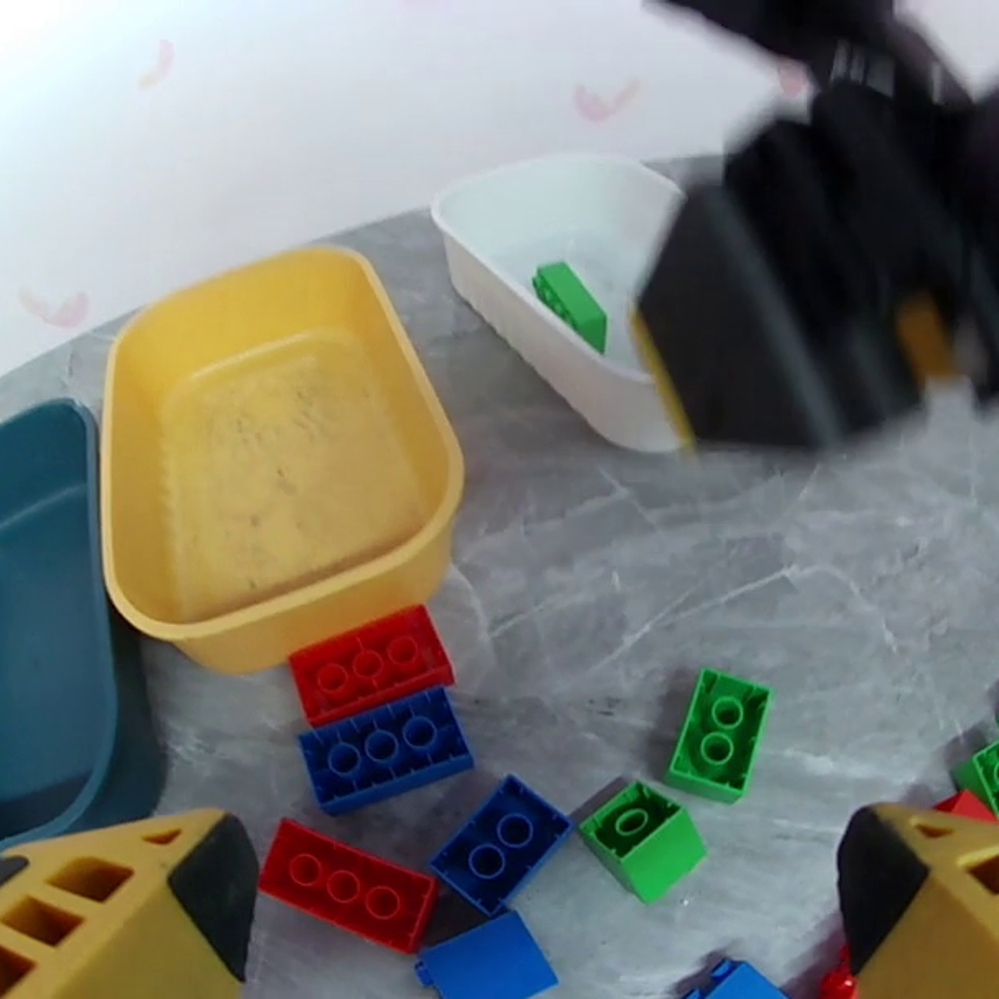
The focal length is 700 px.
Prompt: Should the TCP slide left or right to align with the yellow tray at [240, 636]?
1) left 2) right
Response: 1

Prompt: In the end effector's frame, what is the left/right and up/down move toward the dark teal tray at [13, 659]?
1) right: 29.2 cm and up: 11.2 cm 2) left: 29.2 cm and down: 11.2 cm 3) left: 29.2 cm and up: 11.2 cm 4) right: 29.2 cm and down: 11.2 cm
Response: 2

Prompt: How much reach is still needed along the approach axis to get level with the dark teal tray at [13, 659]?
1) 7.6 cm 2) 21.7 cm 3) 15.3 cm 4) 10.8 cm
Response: 3

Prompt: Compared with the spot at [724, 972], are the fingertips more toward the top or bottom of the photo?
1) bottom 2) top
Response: 2

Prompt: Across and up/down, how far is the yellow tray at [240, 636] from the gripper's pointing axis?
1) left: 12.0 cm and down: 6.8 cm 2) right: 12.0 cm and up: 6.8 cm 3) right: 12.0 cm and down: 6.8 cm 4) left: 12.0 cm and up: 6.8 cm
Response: 1

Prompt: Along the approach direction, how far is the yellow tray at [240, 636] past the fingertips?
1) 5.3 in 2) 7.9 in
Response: 1

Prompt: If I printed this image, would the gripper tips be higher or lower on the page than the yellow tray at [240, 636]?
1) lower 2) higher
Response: 1

